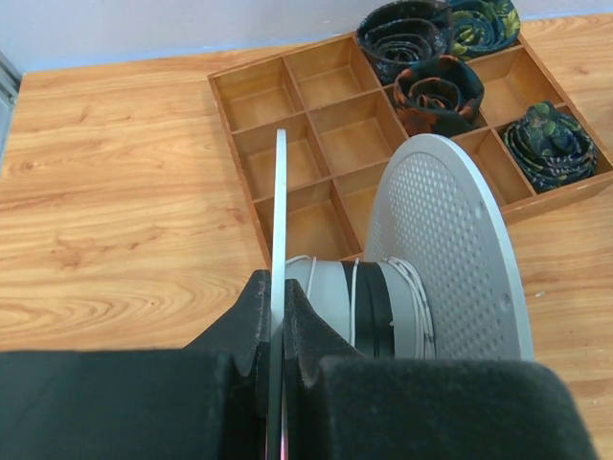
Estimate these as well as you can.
Which would the camera see as farther away: the point at x=242, y=45 or the point at x=586, y=221?

The point at x=242, y=45 sits farther back.

How far away does the point at x=261, y=149 sit from the point where this was shot? Round it.

47 centimeters from the camera.

Depth estimate for the point at x=163, y=88, please. Round it.

Close to 52 centimeters.

Work out how far the point at x=163, y=88 is from the point at x=261, y=149. Round it.

About 17 centimeters.

The point at x=586, y=221 to the point at x=144, y=73, how far? Round it.

Around 54 centimeters, point to point.

Which of the two, the point at x=86, y=210 or the point at x=144, y=73, is further from the camera?

The point at x=144, y=73 is further away.

Please tell me the depth of the point at x=605, y=34 as seen from the camera. Round it.

Looks like 53 centimeters.

Now find how far the point at x=86, y=210 is from the point at x=605, y=34. Round it.

66 centimeters or so.

